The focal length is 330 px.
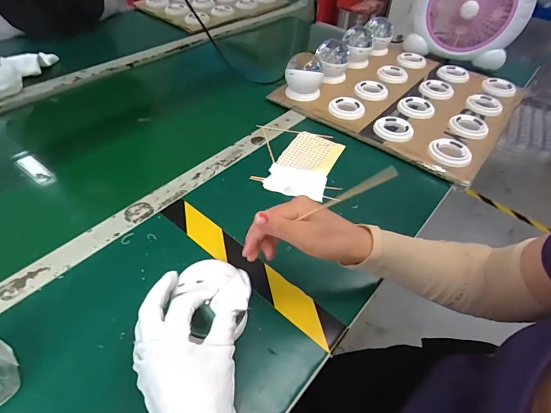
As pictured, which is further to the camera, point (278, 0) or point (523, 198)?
point (523, 198)

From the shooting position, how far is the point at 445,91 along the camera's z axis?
2.492 ft

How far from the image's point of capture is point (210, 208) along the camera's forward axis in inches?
19.33

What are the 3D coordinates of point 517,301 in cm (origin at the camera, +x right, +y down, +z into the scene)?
(26.8, 10.5, 36.9)

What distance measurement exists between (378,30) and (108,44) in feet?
2.717

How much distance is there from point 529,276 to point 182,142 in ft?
2.621

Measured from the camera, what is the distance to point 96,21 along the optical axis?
3.388ft

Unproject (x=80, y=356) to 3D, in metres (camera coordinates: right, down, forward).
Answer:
(-0.199, 0.154, 0.343)

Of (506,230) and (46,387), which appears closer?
(46,387)

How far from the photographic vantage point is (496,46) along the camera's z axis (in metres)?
0.863

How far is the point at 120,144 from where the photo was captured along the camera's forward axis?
867mm

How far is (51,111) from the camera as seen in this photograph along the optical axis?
0.771m

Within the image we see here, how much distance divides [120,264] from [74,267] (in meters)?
0.056

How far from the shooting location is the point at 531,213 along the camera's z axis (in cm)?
195.1

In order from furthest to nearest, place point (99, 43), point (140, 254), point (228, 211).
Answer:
point (99, 43) > point (228, 211) > point (140, 254)

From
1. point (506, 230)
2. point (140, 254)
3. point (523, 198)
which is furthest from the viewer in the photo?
point (523, 198)

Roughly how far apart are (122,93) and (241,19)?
0.548 metres

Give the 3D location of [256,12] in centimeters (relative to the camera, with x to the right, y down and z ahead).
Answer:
(-6.6, -68.4, 117.8)

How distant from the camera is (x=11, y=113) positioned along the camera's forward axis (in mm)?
711

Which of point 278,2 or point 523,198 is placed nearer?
point 278,2

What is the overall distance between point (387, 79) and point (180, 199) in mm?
594

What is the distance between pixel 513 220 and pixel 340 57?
1.483 m

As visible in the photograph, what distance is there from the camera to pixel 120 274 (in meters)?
0.410
